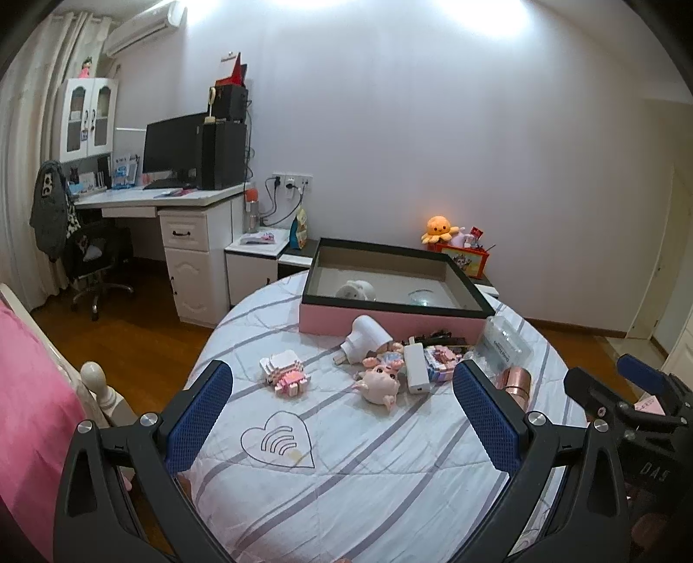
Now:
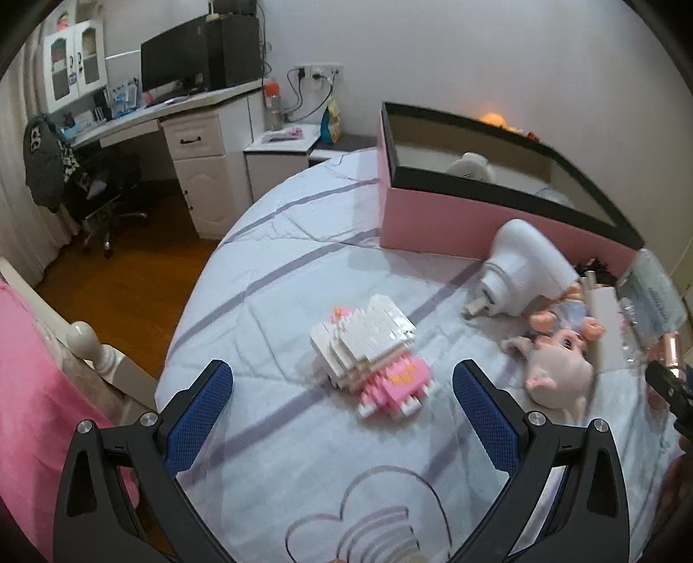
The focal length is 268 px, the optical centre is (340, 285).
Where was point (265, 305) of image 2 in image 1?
[241, 353]
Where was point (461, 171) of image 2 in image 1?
[343, 292]
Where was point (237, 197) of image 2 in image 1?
[216, 290]
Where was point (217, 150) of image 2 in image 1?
[202, 246]
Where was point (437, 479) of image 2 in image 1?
[306, 419]
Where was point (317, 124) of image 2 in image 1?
[287, 230]
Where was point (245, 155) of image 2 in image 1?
[225, 253]
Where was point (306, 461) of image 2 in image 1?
[253, 407]
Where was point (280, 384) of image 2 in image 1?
[246, 381]
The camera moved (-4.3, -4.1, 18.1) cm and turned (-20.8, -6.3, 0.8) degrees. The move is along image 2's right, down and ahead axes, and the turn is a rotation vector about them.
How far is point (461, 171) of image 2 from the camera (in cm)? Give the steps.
Match in image 1: (343, 292)
Lens distortion: too large to triangulate
Estimated depth ≈ 16.2 cm
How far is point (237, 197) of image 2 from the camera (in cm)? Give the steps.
Match in image 1: (216, 290)
Lens distortion: too large to triangulate
Estimated depth ≈ 109.3 cm
